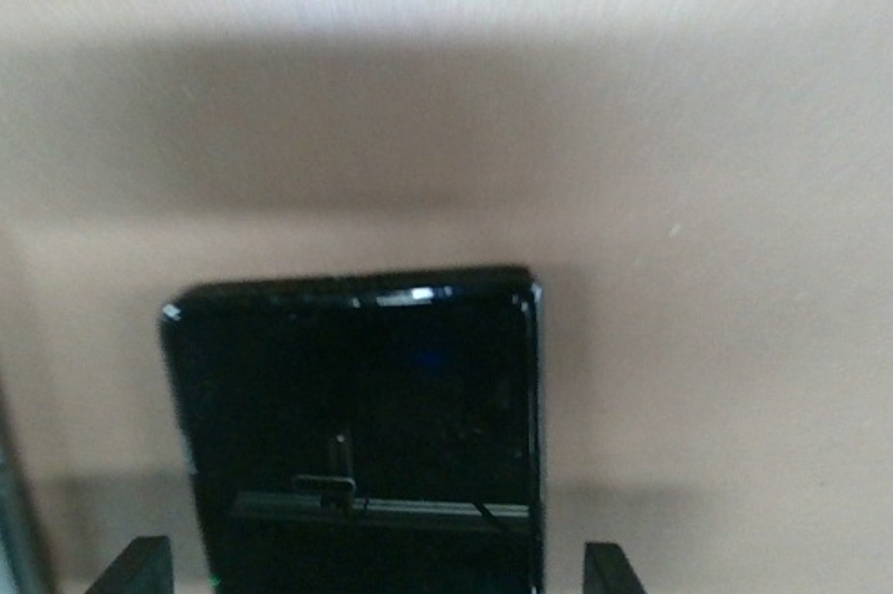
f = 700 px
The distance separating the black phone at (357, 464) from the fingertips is 4.0cm.
